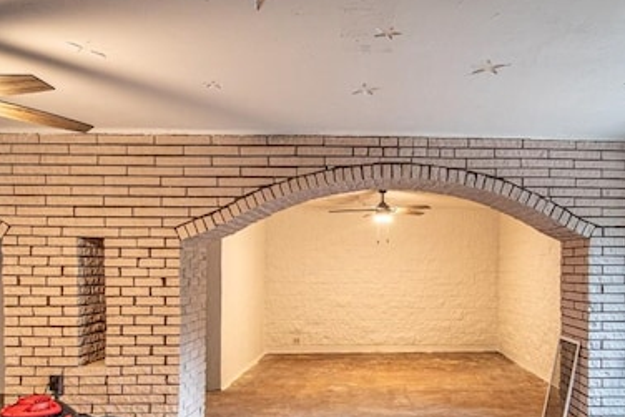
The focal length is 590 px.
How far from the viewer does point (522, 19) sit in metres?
2.40

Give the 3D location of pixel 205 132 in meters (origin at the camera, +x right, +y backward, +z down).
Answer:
(-0.79, -4.77, -0.57)

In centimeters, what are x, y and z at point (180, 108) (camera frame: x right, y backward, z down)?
(-83, -409, -63)

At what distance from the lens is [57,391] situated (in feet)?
14.9

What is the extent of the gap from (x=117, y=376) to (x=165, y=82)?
7.82 ft

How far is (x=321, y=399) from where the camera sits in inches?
245

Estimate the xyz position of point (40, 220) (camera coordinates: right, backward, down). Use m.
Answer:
(-2.01, -4.82, 0.11)

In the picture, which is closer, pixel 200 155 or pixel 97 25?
pixel 97 25

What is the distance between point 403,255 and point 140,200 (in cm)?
571

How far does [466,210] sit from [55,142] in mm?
6518

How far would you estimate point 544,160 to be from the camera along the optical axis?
451 centimetres

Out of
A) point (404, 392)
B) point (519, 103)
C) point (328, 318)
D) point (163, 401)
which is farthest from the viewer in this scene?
point (328, 318)

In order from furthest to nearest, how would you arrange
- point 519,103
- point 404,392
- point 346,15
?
point 404,392 → point 519,103 → point 346,15

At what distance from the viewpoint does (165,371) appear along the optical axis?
182 inches

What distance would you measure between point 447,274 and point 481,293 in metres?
0.63

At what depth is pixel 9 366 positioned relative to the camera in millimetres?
4750

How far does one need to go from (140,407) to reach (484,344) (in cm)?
634

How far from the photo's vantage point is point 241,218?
4.85 meters

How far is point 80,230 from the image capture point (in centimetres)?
479

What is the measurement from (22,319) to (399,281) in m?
6.06

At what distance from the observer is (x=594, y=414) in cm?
428

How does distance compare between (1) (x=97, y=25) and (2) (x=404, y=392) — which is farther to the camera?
(2) (x=404, y=392)

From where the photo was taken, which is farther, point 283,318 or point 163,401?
point 283,318
